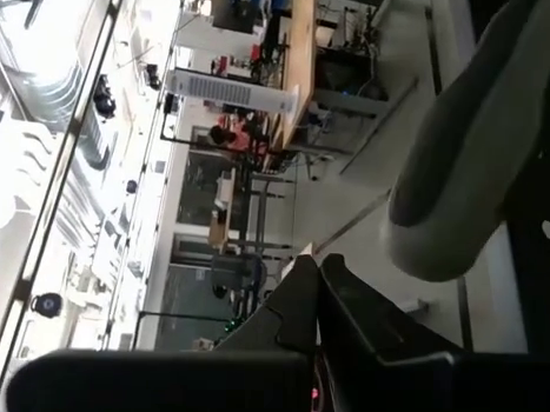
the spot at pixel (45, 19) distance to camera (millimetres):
3022
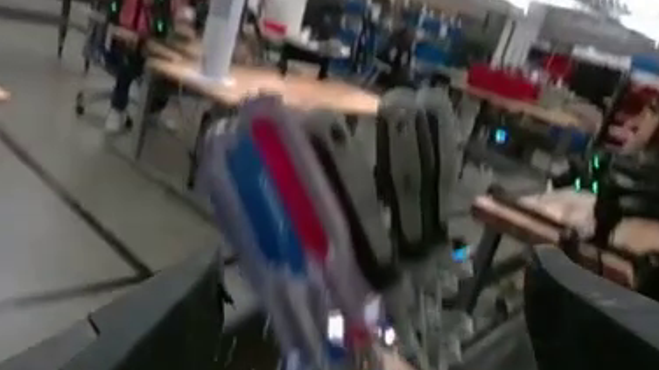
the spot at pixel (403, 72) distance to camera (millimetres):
5427
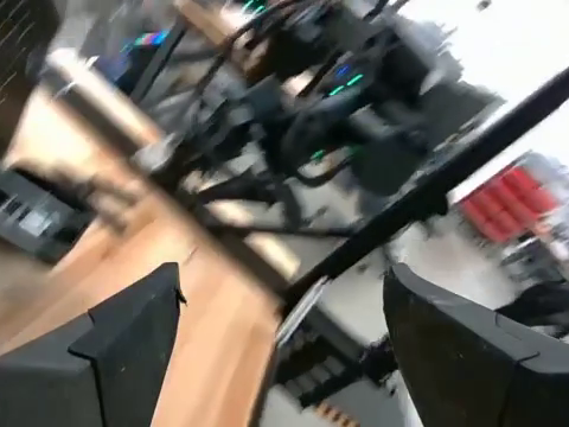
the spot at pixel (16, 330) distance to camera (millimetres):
410
